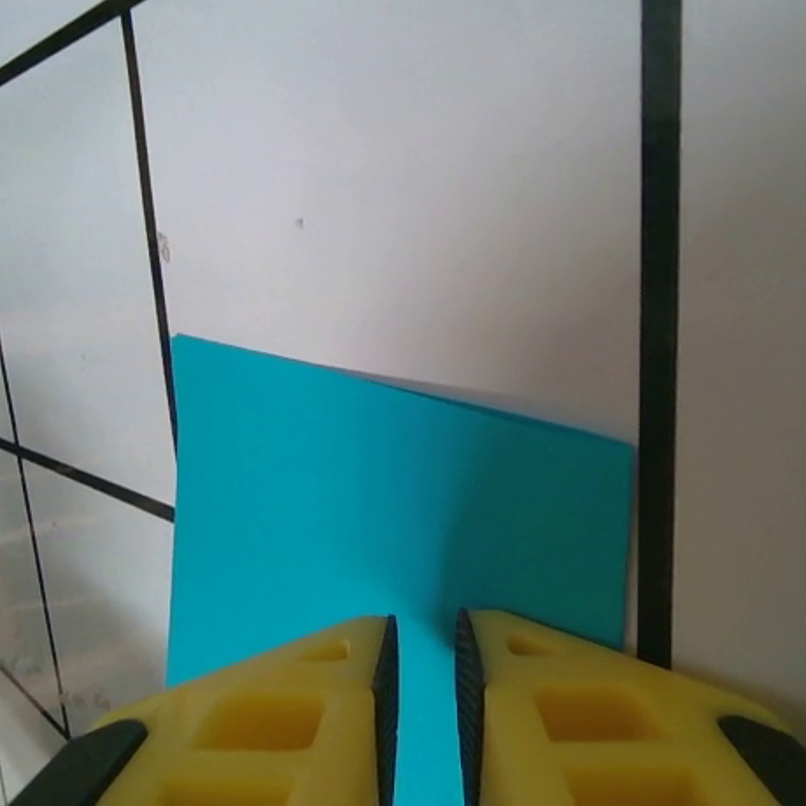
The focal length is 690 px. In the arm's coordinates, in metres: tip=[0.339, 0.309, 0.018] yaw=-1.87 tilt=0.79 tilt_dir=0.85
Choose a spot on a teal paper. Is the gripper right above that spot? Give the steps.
Teal paper: pixel (342, 498)
Where the gripper would land: (452, 635)
Gap right in the image ≈ -0.021 m
Gap up in the image ≈ 0.015 m
Image right, in the arm's axes = (cos(yaw), sin(yaw)) = (cos(-1.87), sin(-1.87)) = (-0.295, -0.956)
Image up, in the arm's axes = (-sin(yaw), cos(yaw)) = (0.956, -0.295)
Move = gap right × image right + gap up × image up = -0.021 × (-0.295, -0.956) + 0.015 × (0.956, -0.295) = (0.021, 0.016) m
New position = tip + move = (0.339, 0.309) + (0.021, 0.016) = (0.360, 0.325) m
Distance to move = √(0.021² + 0.016²) = 0.026 m
Lined up (within 0.02 m)? 0.026 ≥ 0.02, so no
